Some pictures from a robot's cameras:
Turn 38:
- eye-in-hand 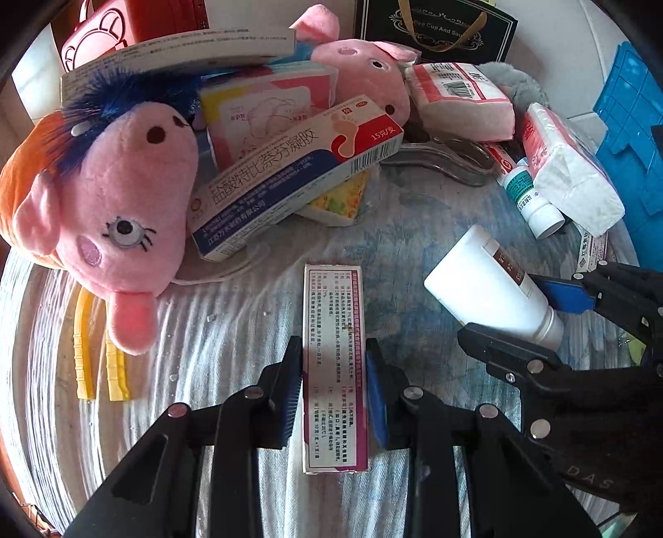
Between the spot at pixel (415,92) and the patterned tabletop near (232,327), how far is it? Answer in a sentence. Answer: The vector from the patterned tabletop near (232,327) to the spot at pixel (415,92) has a length of 22.8 centimetres.
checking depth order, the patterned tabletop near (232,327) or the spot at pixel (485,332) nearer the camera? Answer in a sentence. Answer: Looking at the patterned tabletop near (232,327) and the spot at pixel (485,332), the camera sits closer to the spot at pixel (485,332).
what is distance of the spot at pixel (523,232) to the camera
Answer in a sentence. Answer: Along the camera's viewing axis, the spot at pixel (523,232) is 15.8 centimetres out.
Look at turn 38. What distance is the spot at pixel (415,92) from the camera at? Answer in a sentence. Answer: From where the picture was taken, the spot at pixel (415,92) is about 16.6 centimetres away.
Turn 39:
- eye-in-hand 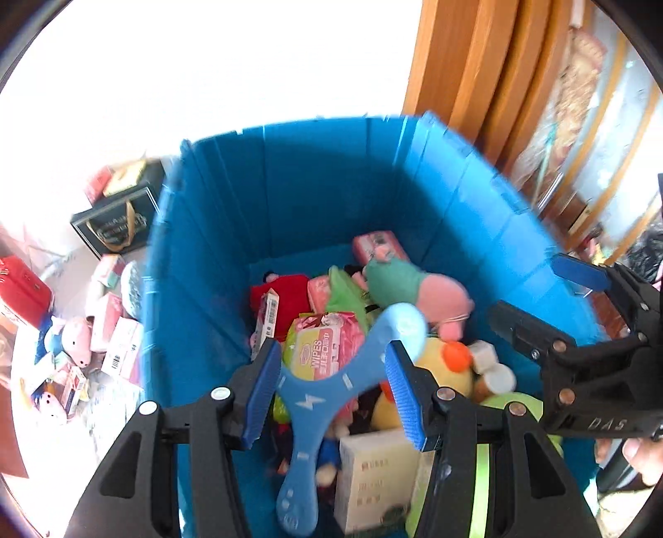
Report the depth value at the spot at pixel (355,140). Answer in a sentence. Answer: The z-distance from the camera to the spot at pixel (355,140) is 36.0 centimetres.
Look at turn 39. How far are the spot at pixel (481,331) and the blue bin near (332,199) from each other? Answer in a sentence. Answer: In the real scene, the spot at pixel (481,331) and the blue bin near (332,199) are separated by 33.5 centimetres, point to point.
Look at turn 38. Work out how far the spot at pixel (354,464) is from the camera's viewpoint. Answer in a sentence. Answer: The spot at pixel (354,464) appears at a camera distance of 8.6 centimetres.
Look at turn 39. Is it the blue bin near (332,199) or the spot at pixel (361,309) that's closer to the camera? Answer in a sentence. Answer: Weighing the blue bin near (332,199) against the spot at pixel (361,309) for camera distance, the nearer is the spot at pixel (361,309).
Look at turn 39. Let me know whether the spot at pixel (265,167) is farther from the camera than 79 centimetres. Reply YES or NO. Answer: NO
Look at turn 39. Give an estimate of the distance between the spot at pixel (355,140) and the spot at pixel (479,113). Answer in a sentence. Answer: The spot at pixel (355,140) and the spot at pixel (479,113) sit about 39.5 centimetres from each other.
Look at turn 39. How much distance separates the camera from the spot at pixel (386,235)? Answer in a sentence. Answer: Measured from the camera, the spot at pixel (386,235) is 51.0 centimetres away.
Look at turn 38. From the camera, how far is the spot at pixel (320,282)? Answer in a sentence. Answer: Seen from the camera, the spot at pixel (320,282) lies at a depth of 12.0 centimetres.
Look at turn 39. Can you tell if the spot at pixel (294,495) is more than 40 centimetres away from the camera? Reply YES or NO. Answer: NO
